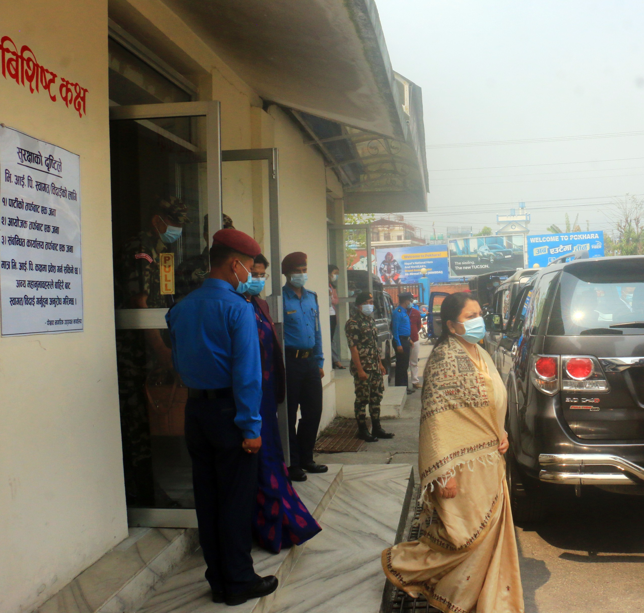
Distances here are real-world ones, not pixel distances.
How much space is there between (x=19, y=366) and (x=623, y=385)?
133 inches

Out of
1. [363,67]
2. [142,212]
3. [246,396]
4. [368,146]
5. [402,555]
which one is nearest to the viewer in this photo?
[246,396]

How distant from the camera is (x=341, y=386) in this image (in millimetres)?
9289

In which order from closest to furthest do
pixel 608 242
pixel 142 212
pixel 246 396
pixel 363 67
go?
pixel 246 396, pixel 142 212, pixel 363 67, pixel 608 242

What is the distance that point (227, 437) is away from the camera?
284 cm

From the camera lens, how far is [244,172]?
19.8 ft

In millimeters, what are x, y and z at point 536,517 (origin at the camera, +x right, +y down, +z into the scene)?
(1605, 1578, 4723)

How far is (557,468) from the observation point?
390 centimetres

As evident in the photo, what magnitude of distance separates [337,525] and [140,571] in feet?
5.01

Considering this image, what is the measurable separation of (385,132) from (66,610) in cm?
530

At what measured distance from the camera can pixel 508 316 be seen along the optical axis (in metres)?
6.90

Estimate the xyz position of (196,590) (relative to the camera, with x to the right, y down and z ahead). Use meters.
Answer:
(-0.63, 1.42, 3.17)

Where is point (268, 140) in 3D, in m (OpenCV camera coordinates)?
(-0.54, -1.69, 6.42)

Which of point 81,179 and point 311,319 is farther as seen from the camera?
point 311,319

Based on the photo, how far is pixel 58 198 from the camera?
3012mm

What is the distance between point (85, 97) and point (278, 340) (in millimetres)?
1951

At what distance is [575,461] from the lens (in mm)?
3861

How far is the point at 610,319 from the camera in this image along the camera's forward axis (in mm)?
4059

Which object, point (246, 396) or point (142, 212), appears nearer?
point (246, 396)

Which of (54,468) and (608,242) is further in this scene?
(608,242)

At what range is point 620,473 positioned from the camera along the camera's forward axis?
381cm

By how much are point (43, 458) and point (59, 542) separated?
427 mm

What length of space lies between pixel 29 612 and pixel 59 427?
785mm
